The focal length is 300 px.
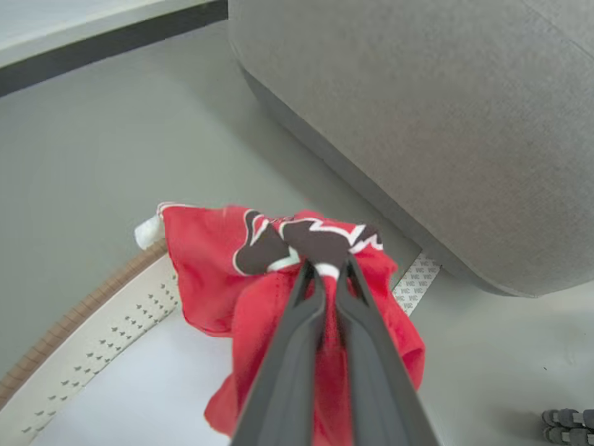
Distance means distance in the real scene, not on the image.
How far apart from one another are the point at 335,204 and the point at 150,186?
26.8cm

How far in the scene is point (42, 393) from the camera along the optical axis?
8.82 inches

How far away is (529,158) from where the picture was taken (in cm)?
24.1

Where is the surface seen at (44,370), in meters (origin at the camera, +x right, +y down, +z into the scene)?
(-0.181, 0.106, 0.217)

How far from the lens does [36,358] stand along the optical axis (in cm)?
20.9

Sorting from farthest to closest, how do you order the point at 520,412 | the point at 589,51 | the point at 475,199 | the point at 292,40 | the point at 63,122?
the point at 63,122 > the point at 520,412 > the point at 292,40 > the point at 475,199 > the point at 589,51

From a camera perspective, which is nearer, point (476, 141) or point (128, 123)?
point (476, 141)

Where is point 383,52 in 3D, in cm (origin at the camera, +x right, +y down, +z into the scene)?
(8.0, -15.7, 27.7)

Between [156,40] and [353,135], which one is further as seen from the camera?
[156,40]

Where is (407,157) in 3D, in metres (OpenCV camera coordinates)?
(0.119, -0.071, 0.319)

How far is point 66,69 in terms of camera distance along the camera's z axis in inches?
19.60

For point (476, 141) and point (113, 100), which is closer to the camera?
point (476, 141)

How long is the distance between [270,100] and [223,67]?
21.1 centimetres

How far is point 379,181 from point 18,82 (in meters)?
0.55

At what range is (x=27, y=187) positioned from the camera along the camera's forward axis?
39.9cm

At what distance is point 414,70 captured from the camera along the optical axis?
266 millimetres

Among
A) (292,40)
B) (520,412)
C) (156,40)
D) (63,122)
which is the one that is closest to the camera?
(292,40)

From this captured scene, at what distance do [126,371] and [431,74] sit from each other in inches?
15.31

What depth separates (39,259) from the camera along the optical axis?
1.185 feet

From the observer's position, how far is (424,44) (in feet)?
0.83

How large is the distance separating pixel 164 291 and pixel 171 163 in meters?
0.23

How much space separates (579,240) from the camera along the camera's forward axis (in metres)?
0.25

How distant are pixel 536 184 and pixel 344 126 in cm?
20.5
